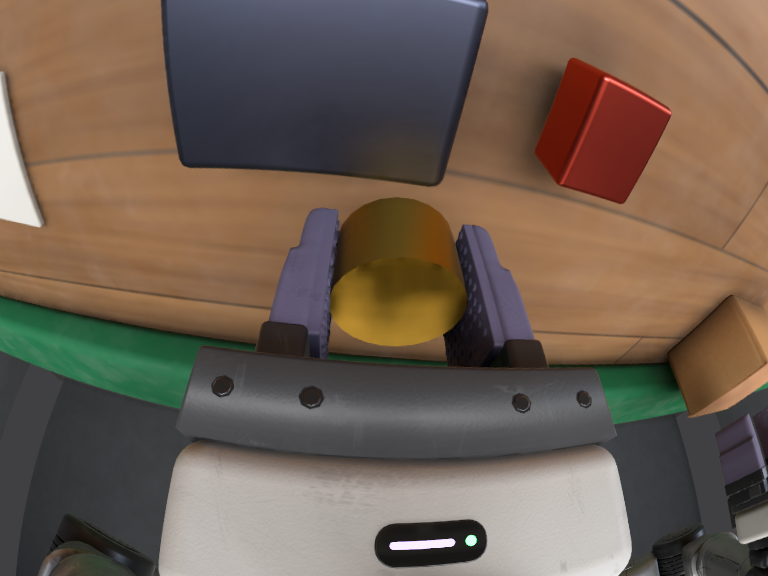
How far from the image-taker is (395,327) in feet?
0.38

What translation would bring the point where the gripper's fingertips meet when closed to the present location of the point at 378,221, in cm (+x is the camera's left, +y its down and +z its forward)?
(0.6, -0.8, -2.7)

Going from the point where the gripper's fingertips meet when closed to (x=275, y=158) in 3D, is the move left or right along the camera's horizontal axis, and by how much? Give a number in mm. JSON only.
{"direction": "left", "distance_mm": 41}

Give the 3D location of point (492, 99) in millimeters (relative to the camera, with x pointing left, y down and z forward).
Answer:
(-49, -86, 134)

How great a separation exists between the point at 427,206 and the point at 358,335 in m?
0.05

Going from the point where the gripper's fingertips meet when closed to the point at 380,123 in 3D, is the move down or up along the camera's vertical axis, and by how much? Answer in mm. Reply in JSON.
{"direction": "up", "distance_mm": 38}

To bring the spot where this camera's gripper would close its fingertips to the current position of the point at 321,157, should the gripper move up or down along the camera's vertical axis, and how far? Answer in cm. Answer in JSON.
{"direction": "up", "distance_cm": 3.1}

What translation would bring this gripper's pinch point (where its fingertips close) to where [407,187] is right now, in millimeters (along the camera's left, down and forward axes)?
(-8, -39, 41)

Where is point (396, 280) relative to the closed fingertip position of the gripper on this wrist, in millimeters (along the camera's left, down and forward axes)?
(0, 11, -33)

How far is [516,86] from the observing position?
0.13 m

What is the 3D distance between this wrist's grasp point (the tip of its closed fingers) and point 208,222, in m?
0.13

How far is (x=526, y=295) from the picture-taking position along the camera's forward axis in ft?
0.77

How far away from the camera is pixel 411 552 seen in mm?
43

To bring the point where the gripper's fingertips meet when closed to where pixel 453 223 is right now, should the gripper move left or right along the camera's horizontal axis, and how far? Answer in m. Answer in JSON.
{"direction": "right", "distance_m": 0.036}

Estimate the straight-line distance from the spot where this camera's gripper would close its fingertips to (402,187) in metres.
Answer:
0.06

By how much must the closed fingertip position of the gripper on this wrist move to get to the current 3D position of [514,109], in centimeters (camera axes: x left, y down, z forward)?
(-5.7, -7.1, 0.6)

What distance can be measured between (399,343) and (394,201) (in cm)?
5.0

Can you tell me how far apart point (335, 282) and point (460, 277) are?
37mm

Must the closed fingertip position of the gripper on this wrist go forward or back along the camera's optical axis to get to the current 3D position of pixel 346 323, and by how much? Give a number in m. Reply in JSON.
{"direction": "back", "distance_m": 0.017}

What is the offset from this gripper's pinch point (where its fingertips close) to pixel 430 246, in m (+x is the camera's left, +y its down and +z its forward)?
(-0.010, 0.001, -0.033)
